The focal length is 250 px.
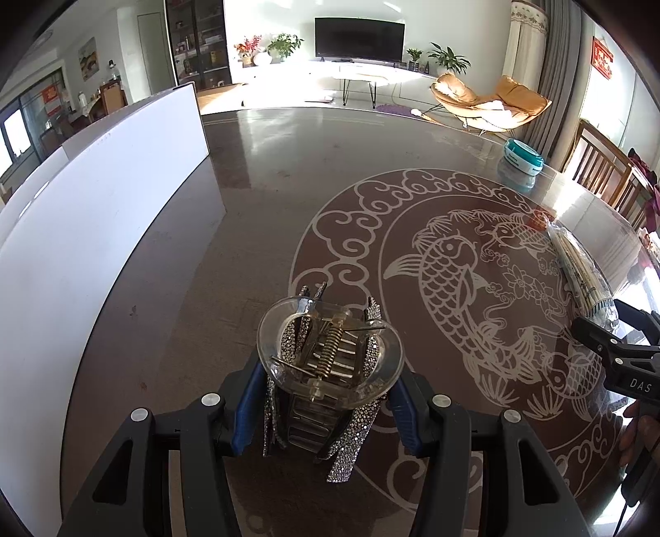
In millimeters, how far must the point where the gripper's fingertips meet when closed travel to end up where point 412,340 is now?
50

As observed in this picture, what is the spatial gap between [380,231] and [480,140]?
1.180 feet

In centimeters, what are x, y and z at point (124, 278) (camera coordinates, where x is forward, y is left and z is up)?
(16.0, 16.0, 0.6)

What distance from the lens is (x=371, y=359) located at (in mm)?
87

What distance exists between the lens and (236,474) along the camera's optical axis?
93 mm

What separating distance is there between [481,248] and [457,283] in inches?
1.99

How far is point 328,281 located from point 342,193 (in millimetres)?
95

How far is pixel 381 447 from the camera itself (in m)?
0.102

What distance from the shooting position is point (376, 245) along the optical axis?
17.5cm

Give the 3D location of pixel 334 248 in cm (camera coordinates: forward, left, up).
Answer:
(17.3, -0.8, 2.6)

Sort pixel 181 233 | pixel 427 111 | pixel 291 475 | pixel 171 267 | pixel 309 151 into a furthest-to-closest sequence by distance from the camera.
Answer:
pixel 427 111
pixel 309 151
pixel 181 233
pixel 171 267
pixel 291 475

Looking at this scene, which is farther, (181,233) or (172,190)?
(172,190)

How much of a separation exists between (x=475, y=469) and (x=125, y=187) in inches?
11.72

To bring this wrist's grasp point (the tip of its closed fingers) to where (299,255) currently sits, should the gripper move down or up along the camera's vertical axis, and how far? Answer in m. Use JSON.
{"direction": "up", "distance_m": 0.056}

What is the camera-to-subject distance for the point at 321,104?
200.0cm

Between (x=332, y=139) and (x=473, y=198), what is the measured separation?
0.185m

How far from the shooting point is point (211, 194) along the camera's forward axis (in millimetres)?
217

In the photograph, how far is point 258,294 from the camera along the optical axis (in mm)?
152

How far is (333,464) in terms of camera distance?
88 millimetres

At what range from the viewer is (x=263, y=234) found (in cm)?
18.3

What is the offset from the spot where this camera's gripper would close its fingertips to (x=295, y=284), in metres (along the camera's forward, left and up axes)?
(0.026, 0.017, 0.036)

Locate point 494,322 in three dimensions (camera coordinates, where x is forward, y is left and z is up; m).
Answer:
(0.138, -0.112, -0.023)

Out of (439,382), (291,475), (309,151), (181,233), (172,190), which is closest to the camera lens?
(291,475)

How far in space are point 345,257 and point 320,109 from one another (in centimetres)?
36.0

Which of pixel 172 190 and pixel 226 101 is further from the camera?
pixel 226 101

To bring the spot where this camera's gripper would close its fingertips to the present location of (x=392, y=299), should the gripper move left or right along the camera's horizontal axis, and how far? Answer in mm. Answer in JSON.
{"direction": "right", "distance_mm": 42}

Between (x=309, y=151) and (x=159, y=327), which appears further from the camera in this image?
(x=309, y=151)
